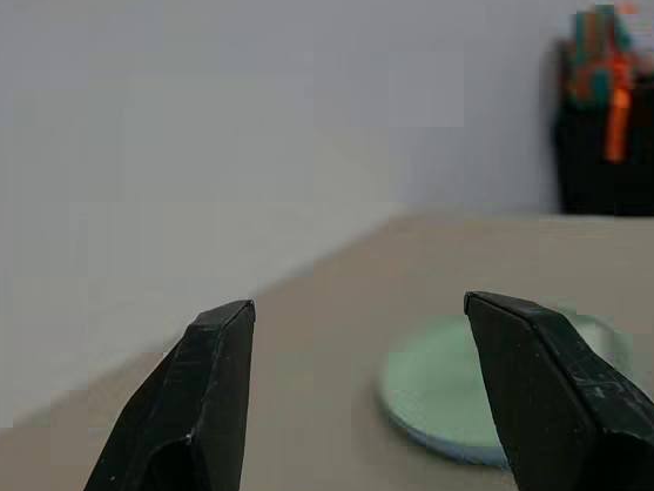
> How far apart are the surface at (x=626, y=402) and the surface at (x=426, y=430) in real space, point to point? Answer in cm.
approx 31.0 cm
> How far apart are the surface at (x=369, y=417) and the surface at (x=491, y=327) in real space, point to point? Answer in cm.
approx 34.2 cm
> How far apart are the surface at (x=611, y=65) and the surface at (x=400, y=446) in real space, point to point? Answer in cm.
approx 116.1 cm
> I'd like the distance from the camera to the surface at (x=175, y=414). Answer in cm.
Roughly 6.1 cm from the viewpoint.
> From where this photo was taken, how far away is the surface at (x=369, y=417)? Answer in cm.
I'd estimate 40.7 cm.
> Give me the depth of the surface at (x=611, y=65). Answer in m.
1.137 m from the camera.
